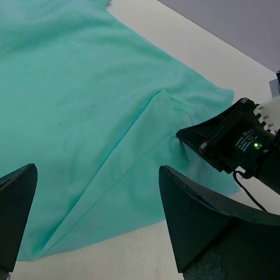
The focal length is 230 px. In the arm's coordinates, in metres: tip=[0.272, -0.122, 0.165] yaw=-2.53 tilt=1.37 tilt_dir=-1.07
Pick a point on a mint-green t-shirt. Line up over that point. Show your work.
Mint-green t-shirt: pixel (49, 99)
Going straight down, the gripper lands at: (43, 204)
Gap right in the image ≈ -0.012 m (measured in the arm's xy plane; from this camera angle, the point appears right of the landing spot)
Gap up in the image ≈ 0.140 m
Image right, in the arm's axes = (cos(yaw), sin(yaw)) = (cos(-2.53), sin(-2.53)) = (-0.819, -0.574)
Image up, in the arm's axes = (-sin(yaw), cos(yaw)) = (0.574, -0.819)
Move = gap right · image right + gap up · image up = -0.012 · (-0.819, -0.574) + 0.140 · (0.574, -0.819) = (0.090, -0.108) m
New position = tip + move = (0.272, -0.122) + (0.090, -0.108) = (0.362, -0.230) m
Length of the move = √(0.090² + (-0.108)²) = 0.141 m
Lined up already (within 0.02 m)? 0.141 ≥ 0.02, so no
